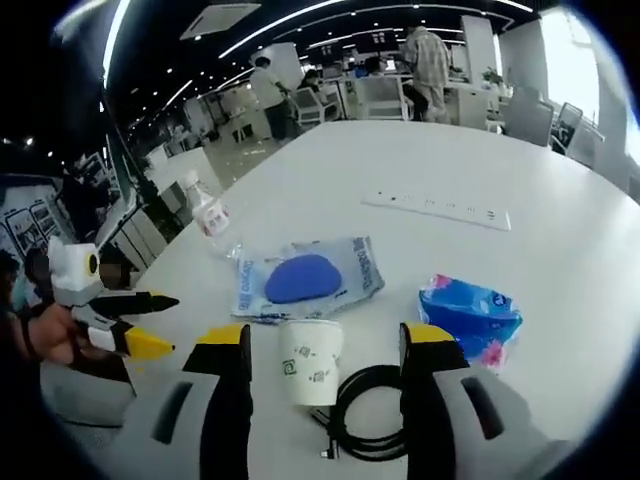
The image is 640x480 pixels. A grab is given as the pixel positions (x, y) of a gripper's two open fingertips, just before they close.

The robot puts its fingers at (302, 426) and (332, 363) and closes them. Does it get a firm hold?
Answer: No

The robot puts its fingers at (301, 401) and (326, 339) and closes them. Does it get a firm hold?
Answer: No

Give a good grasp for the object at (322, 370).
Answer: [[275, 365], [352, 366]]

